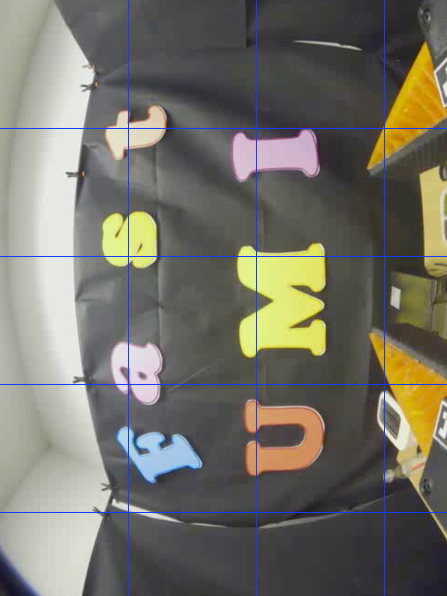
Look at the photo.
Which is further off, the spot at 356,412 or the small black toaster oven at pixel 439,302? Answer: It would be the spot at 356,412.
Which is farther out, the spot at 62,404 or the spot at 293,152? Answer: The spot at 62,404 sits farther back.
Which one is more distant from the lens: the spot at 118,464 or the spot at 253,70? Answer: The spot at 118,464 is farther.
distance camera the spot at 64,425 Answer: Looks like 1178 millimetres.
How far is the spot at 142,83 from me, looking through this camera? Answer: Roughly 841 millimetres.
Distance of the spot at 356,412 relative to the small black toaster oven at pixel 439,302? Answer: I get 570 millimetres.
